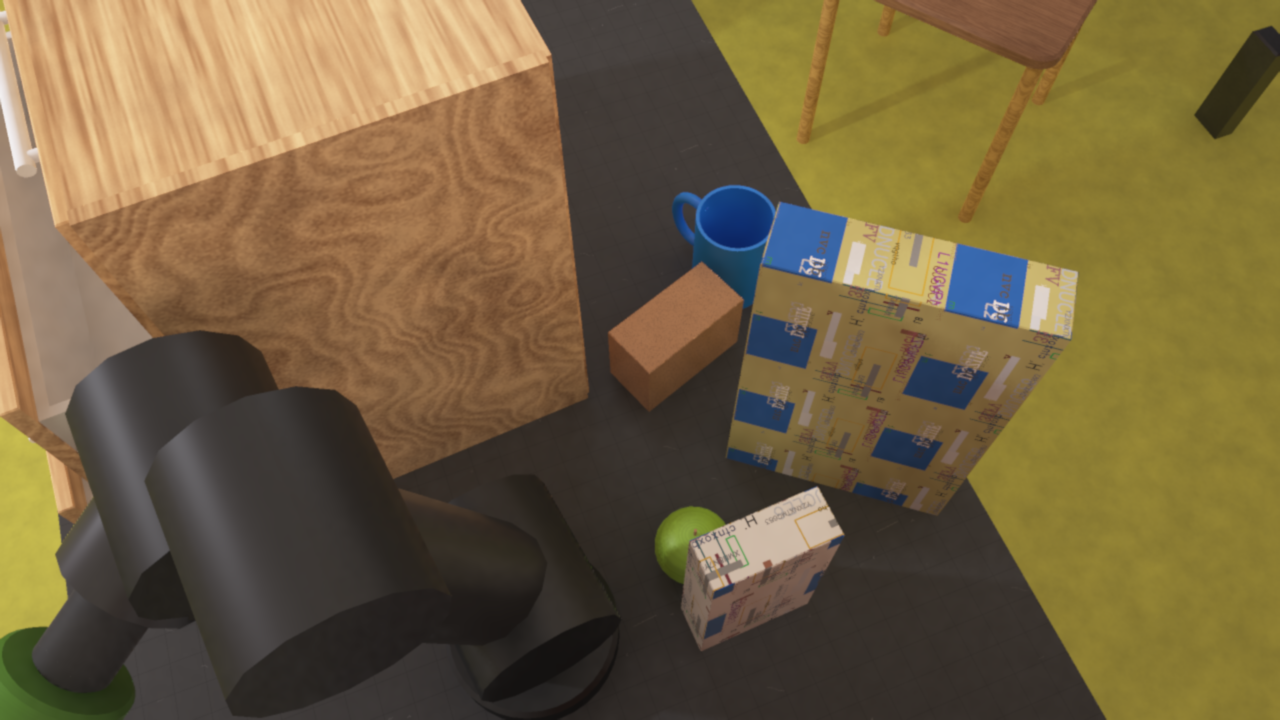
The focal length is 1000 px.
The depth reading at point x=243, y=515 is 42.9 centimeters.
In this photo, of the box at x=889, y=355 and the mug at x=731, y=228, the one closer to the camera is the box.
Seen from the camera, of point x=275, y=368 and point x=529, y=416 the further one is point x=529, y=416.
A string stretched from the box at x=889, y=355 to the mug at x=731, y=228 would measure 33.2 centimeters.
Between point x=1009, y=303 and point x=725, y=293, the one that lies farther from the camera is point x=725, y=293.
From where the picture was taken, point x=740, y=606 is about 73.0 centimeters away.
